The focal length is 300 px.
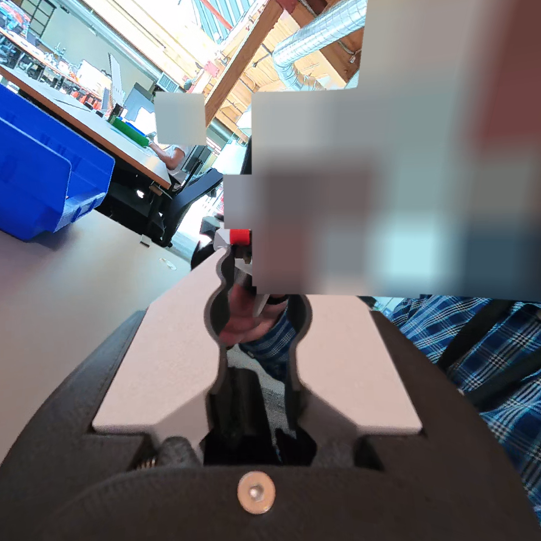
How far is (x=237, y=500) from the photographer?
0.154 feet

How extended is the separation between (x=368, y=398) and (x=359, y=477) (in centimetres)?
2.0

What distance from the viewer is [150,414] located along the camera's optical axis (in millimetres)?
62

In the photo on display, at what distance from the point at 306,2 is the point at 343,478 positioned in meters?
4.626

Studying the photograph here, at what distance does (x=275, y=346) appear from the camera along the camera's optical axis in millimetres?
357

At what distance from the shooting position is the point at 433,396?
6.9cm

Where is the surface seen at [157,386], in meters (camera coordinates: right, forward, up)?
(-0.026, 0.068, -0.027)

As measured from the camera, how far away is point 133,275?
41.5cm

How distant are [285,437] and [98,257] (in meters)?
0.322

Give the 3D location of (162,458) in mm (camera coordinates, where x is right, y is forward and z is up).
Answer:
(-20, 55, -36)

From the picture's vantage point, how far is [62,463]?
53 mm

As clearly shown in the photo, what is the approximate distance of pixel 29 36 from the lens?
15.974 ft

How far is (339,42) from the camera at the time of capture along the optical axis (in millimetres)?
3900

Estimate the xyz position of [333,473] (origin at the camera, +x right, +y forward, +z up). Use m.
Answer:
(0.010, 0.050, -0.034)

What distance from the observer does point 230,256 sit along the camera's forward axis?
12.5cm
